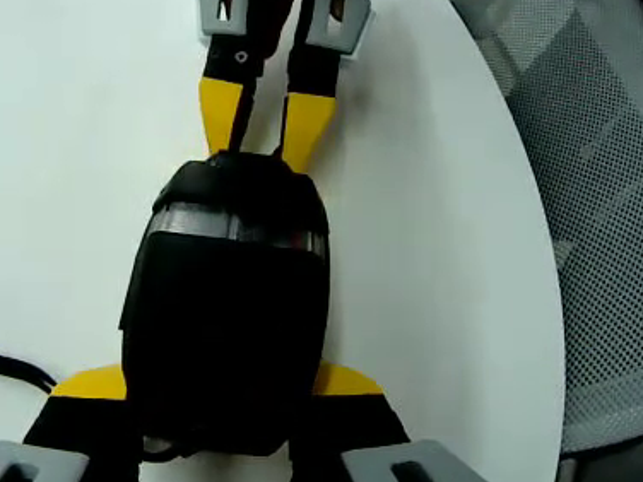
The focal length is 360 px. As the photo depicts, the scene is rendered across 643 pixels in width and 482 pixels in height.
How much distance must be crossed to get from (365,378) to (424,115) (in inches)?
7.22

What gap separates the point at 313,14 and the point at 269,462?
0.635ft

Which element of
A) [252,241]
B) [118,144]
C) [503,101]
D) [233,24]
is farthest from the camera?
[503,101]

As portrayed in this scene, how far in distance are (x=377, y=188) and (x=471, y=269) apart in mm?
69

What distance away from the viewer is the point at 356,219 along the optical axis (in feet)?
0.601

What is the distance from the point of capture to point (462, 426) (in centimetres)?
15.5

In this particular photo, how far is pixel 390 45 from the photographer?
255 mm

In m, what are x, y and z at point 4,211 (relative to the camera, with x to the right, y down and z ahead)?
(-0.166, -0.011, 0.137)

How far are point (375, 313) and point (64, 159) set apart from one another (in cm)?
18.3

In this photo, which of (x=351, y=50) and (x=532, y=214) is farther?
(x=532, y=214)

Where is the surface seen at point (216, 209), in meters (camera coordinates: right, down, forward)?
(-0.020, -0.006, 0.067)

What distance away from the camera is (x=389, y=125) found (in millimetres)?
215

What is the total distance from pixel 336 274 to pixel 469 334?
0.079 metres

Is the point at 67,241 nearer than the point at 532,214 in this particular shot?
Yes

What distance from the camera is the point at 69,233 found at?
0.144 metres

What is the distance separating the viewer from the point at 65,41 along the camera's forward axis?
193mm

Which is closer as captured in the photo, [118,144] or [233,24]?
[233,24]

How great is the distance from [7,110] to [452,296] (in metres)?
0.296

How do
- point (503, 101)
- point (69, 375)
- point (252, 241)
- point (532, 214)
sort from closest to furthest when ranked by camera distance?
point (252, 241) → point (69, 375) → point (532, 214) → point (503, 101)

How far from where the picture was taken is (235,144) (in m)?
0.163

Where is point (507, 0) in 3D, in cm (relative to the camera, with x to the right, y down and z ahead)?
(22.2, -23.8, 28.9)

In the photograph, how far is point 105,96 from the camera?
7.08 inches

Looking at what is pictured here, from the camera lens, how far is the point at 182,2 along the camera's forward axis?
0.765 feet
